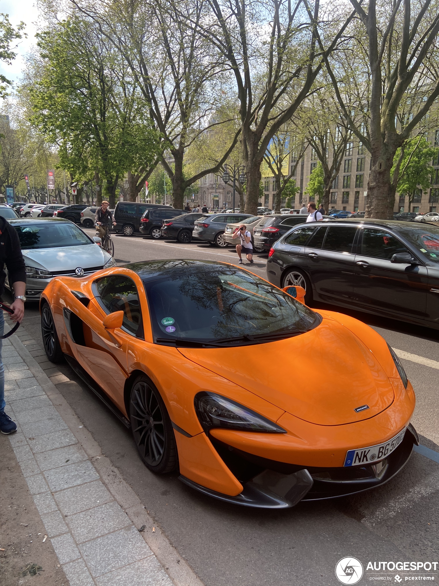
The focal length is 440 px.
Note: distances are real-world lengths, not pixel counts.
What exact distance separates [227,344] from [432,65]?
24.1 meters

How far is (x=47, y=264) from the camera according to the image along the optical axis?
7633 millimetres

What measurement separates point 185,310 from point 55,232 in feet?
21.6

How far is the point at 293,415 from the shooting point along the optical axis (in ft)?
7.72

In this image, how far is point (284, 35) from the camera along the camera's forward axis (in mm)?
17766

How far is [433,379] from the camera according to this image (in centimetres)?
441

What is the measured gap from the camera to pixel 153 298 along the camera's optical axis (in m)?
3.31

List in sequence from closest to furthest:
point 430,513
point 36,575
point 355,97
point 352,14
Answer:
1. point 36,575
2. point 430,513
3. point 352,14
4. point 355,97

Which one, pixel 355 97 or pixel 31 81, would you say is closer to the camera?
pixel 355 97

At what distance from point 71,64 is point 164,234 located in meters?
12.1

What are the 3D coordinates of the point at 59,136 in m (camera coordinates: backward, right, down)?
(-28.00, -10.18, -9.89)

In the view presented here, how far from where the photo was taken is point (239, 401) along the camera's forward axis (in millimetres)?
2393

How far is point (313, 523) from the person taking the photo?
7.77 feet

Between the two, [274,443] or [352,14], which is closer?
[274,443]

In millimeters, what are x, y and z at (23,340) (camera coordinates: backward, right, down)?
(-6023, -2679, 644)

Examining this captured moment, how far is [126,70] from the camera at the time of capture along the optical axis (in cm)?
2842

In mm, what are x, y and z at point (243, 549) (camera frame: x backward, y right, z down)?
(-2209, 120, 1280)

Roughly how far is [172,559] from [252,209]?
2234 centimetres

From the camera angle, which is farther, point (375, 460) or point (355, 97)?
point (355, 97)

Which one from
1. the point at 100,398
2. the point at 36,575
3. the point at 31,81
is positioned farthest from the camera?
the point at 31,81

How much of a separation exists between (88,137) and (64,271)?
22.5 m

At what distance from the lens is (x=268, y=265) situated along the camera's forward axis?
28.0 ft

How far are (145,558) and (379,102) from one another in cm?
1624
